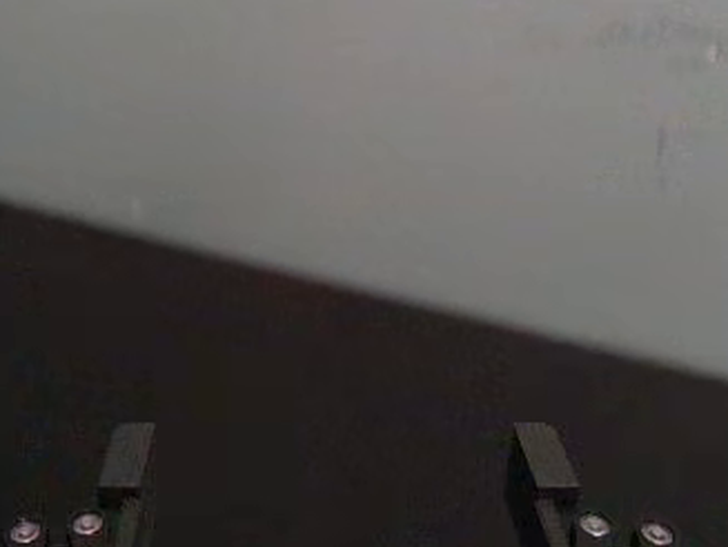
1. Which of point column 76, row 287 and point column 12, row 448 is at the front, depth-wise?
Point column 12, row 448.
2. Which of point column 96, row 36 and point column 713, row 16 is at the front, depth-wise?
Point column 713, row 16.
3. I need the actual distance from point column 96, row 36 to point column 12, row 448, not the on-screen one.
About 206 millimetres.
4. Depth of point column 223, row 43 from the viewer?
About 410 millimetres.
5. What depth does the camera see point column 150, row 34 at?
About 415 millimetres.
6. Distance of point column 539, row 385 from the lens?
About 411 millimetres.
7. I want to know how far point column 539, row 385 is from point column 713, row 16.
About 176 millimetres.
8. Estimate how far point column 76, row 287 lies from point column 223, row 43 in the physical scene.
About 138 millimetres.
